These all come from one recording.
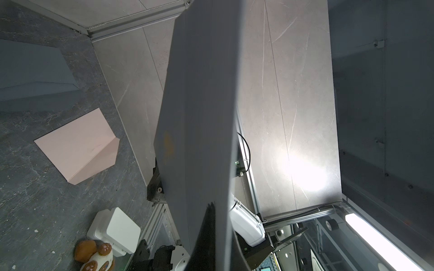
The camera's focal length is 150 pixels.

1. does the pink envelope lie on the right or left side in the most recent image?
left
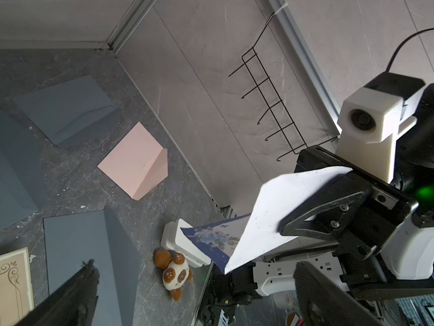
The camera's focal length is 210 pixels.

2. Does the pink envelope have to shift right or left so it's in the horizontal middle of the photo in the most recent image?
right
